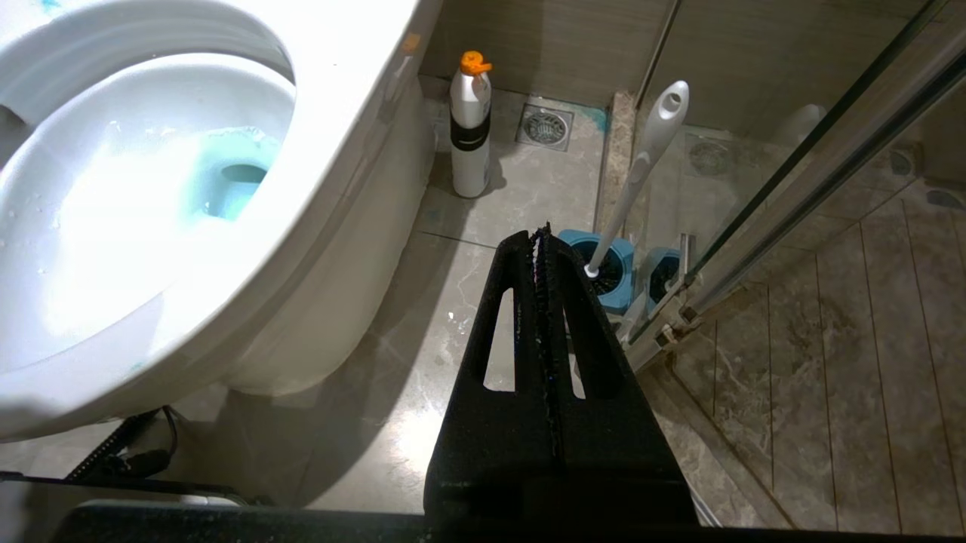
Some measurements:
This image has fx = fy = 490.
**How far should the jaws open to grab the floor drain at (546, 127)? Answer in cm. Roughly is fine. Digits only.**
10

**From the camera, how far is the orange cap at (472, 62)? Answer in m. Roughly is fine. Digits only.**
0.63

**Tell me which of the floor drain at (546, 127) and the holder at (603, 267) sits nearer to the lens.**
holder

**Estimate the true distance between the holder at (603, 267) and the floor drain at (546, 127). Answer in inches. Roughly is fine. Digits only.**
17

